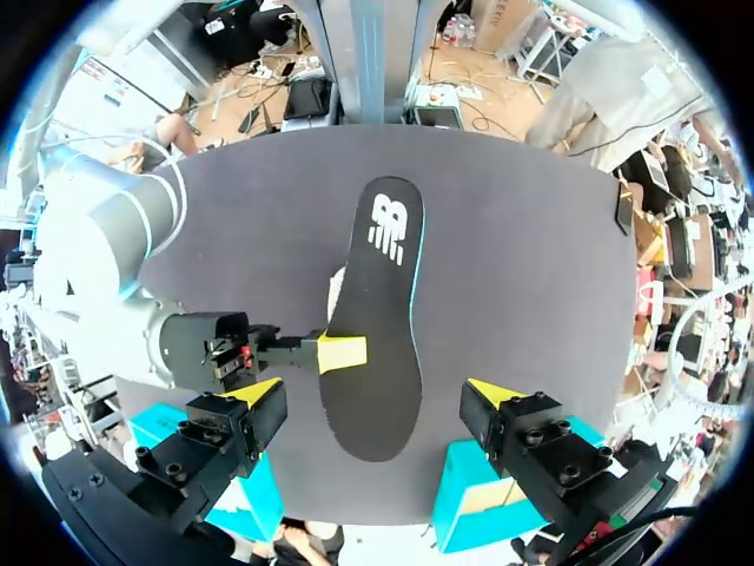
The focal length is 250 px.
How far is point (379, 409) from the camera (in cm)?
19.4
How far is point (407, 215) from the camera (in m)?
0.199
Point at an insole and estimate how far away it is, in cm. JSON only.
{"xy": [374, 320], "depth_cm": 19.6}
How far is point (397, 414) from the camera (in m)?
0.193
